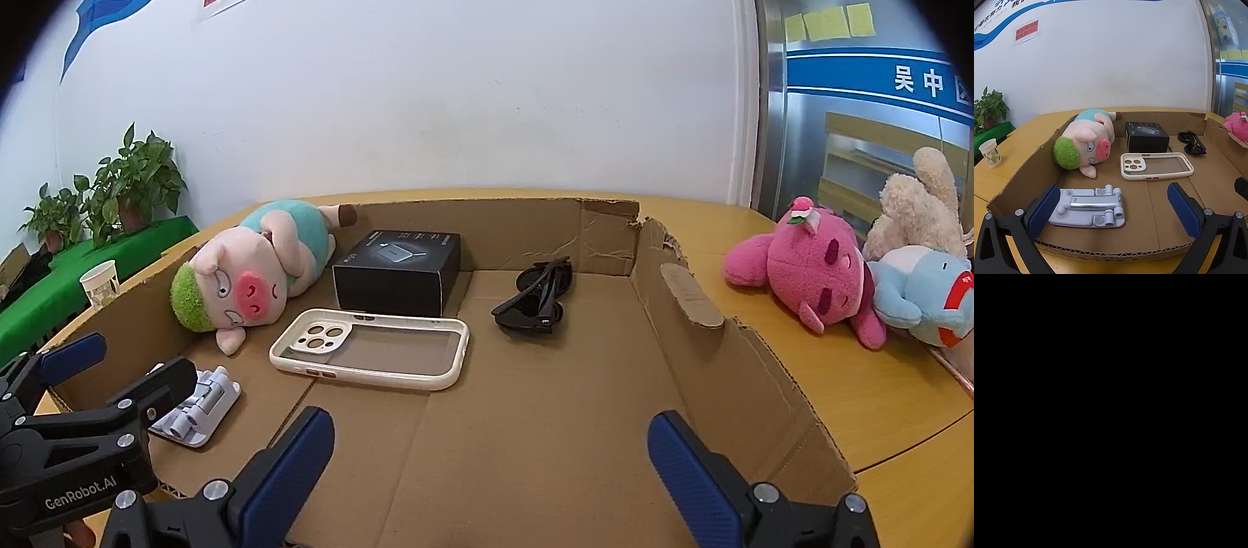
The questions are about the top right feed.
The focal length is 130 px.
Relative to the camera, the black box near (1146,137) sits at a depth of 285 millimetres.
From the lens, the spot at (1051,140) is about 218 millimetres away.
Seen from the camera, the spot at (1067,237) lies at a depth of 121 millimetres.
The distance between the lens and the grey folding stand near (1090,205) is 147 millimetres.
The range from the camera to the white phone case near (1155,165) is 253 millimetres.
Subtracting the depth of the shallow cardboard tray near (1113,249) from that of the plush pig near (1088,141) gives 95 millimetres.
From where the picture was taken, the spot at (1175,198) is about 85 millimetres away.
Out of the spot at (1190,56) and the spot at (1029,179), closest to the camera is the spot at (1029,179).
